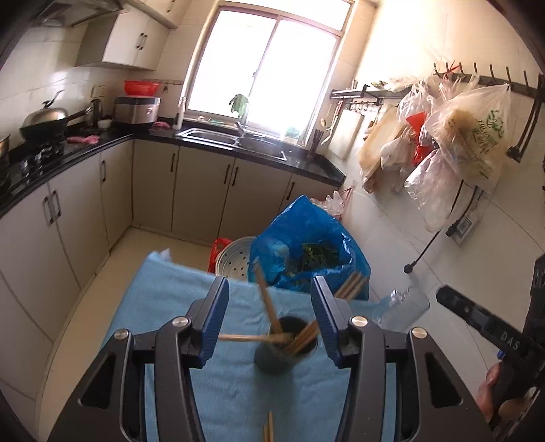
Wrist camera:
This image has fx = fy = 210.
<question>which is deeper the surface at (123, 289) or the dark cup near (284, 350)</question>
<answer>the surface at (123, 289)</answer>
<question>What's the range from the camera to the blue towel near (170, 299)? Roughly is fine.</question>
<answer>0.37 metres</answer>
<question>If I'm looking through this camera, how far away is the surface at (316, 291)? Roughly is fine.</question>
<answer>0.11 metres</answer>
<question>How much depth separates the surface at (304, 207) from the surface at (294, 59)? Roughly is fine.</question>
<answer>0.65 metres</answer>
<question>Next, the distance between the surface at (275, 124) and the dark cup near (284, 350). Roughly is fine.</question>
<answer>1.77 metres</answer>
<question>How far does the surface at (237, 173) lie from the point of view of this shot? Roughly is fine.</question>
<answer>1.26 metres</answer>
